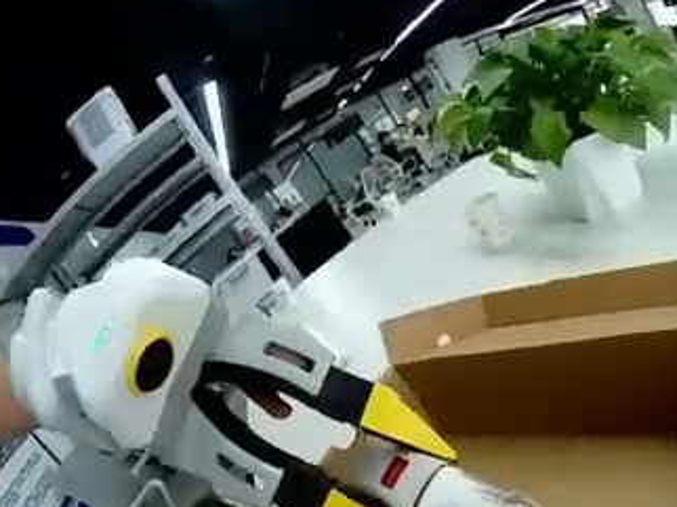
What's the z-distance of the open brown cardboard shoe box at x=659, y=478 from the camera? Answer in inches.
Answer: 7.4 in
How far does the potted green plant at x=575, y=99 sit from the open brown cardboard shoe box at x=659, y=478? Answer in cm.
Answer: 46.6 cm
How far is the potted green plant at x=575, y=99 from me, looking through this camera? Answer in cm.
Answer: 49.1 cm
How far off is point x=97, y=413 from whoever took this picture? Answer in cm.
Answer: 15.2 cm
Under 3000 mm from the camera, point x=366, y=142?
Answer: Nope
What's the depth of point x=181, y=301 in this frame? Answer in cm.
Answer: 17.5 cm
